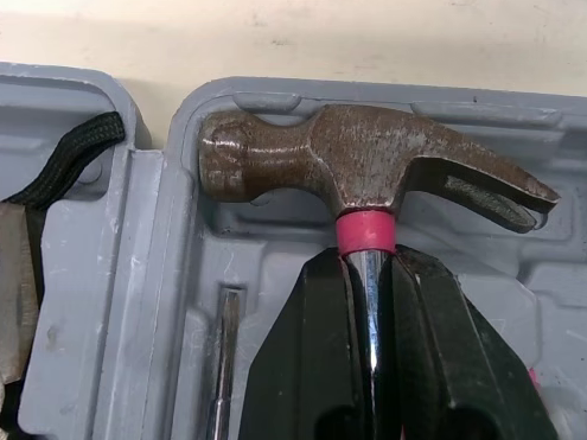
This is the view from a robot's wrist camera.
Prompt: Is the surface at (248, 415) or is the hammer @ (361, 161) the farther one from the camera?
Response: The hammer @ (361, 161)

Prompt: Could you tell me how far apart the surface at (244, 103) and the hammer @ (361, 161) really are?
Response: Roughly 3.6 centimetres

Prompt: How far from the surface at (355, 196) is the surface at (211, 298)?
Response: Roughly 4.3 centimetres

Prompt: Give the depth of the surface at (355, 196) relative to the camera.
Response: Roughly 9.3 centimetres

Prompt: Give the depth of the surface at (244, 103) relative to the camera.
Response: Roughly 11.4 centimetres

Prompt: Checking: how far is the surface at (82, 18) from my camera right now?
Response: Roughly 14.8 centimetres

Prompt: For the surface at (153, 147) and the surface at (211, 298), how much farther from the camera is the first?
Response: Roughly 2.5 centimetres

Prompt: What's the z-distance of the surface at (470, 159) from the camera?
Response: Roughly 9.3 centimetres

